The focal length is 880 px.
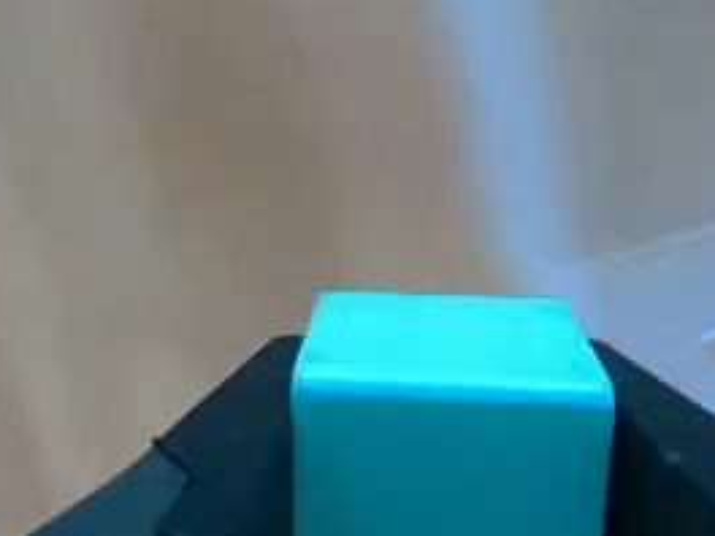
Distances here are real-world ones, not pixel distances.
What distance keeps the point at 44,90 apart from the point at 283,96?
0.061 m

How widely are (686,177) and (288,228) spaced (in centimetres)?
11.4

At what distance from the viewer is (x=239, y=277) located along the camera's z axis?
0.240 meters

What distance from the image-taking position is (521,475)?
0.083 meters

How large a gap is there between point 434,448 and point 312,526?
0.014m

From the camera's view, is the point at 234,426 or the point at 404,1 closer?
the point at 234,426

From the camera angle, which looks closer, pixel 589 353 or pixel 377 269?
pixel 589 353

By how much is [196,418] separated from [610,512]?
0.041 metres

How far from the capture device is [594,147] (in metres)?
0.244

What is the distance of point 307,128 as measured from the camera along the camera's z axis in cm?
23.4

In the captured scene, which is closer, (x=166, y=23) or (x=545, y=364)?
(x=545, y=364)

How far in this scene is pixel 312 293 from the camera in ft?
0.798

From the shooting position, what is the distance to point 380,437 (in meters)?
0.082

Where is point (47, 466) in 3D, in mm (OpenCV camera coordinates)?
(-86, 55, 245)

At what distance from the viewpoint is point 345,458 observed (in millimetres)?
83

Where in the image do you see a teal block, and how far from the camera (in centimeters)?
(453, 461), 8.3 centimeters

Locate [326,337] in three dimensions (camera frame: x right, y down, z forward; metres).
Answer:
(-0.003, 0.007, 0.093)

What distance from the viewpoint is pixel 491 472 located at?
8.3 centimetres
